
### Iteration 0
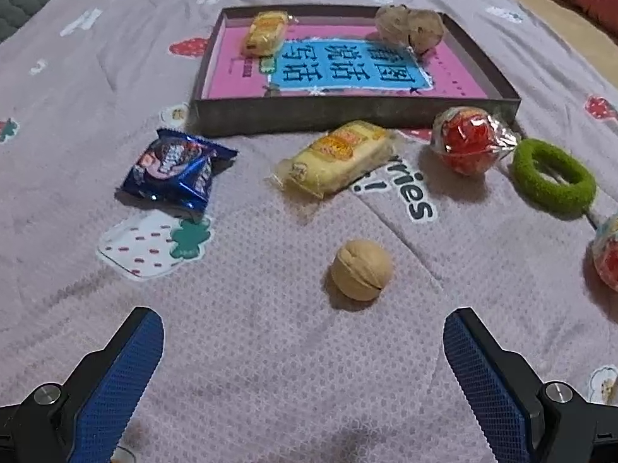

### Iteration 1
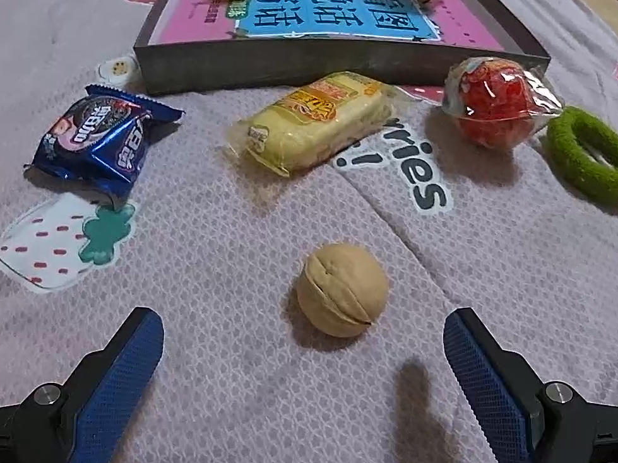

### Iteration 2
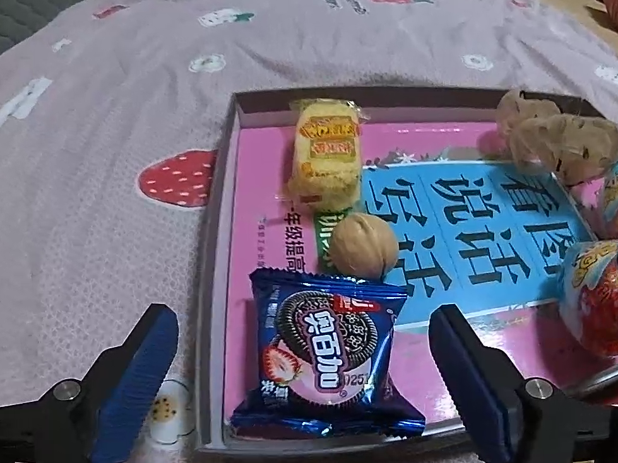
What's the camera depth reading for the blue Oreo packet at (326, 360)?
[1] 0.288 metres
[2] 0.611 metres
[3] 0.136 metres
3
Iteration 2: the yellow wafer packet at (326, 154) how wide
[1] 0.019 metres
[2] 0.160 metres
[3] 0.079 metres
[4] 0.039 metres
4
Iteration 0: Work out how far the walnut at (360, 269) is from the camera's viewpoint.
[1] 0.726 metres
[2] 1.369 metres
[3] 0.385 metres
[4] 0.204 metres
4
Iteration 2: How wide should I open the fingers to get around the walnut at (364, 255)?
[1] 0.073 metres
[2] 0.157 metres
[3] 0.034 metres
3
